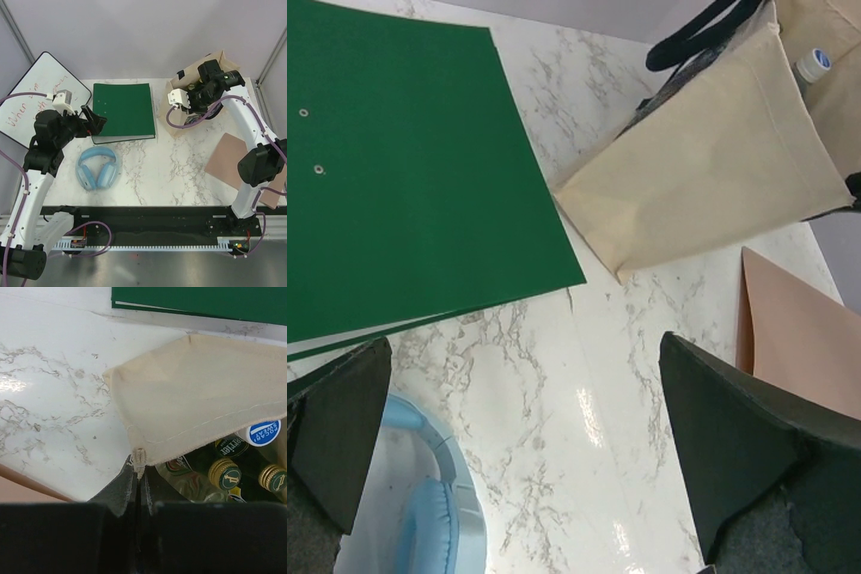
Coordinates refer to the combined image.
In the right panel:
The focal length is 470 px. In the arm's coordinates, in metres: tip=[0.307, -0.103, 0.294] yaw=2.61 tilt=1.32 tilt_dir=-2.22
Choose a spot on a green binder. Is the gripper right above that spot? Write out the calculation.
Green binder: at (378, 155)
Spot straight below the gripper: (381, 437)
Error right in the picture ≈ -0.040 m
Error up in the picture ≈ 0.221 m
Picture right, in the arm's axes = (cos(yaw), sin(yaw)) = (cos(2.61), sin(2.61)) = (-0.862, 0.507)
Picture up, in the arm's axes = (-sin(yaw), cos(yaw)) = (-0.507, -0.862)
Move = error right × picture right + error up × picture up = -0.040 × (-0.862, 0.507) + 0.221 × (-0.507, -0.862) = (-0.078, -0.211) m
New position = tip + move = (0.307, -0.103) + (-0.078, -0.211) = (0.229, -0.314) m
Distance to move = √((-0.078)² + (-0.211)²) = 0.225 m
Lined up (within 0.02 m)? 0.225 ≥ 0.02, so no
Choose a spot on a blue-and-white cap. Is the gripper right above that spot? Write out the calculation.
Blue-and-white cap: at (812, 62)
Spot straight below the gripper: (381, 437)
Error right in the picture ≈ 0.312 m
Error up in the picture ≈ 0.320 m
Picture right, in the arm's axes = (cos(yaw), sin(yaw)) = (cos(2.61), sin(2.61)) = (-0.862, 0.507)
Picture up, in the arm's axes = (-sin(yaw), cos(yaw)) = (-0.507, -0.862)
Move = error right × picture right + error up × picture up = 0.312 × (-0.862, 0.507) + 0.320 × (-0.507, -0.862) = (-0.431, -0.118) m
New position = tip + move = (0.307, -0.103) + (-0.431, -0.118) = (-0.124, -0.221) m
Distance to move = √((-0.431)² + (-0.118)²) = 0.447 m
Lined up (within 0.02 m)? 0.447 ≥ 0.02, so no
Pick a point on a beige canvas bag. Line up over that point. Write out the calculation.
Beige canvas bag: at (713, 167)
Spot straight below the gripper: (381, 437)
Error right in the picture ≈ 0.229 m
Error up in the picture ≈ 0.217 m
Picture right, in the arm's axes = (cos(yaw), sin(yaw)) = (cos(2.61), sin(2.61)) = (-0.862, 0.507)
Picture up, in the arm's axes = (-sin(yaw), cos(yaw)) = (-0.507, -0.862)
Move = error right × picture right + error up × picture up = 0.229 × (-0.862, 0.507) + 0.217 × (-0.507, -0.862) = (-0.307, -0.071) m
New position = tip + move = (0.307, -0.103) + (-0.307, -0.071) = (0.000, -0.174) m
Distance to move = √((-0.307)² + (-0.071)²) = 0.315 m
Lined up already (within 0.02 m)? 0.315 ≥ 0.02, so no
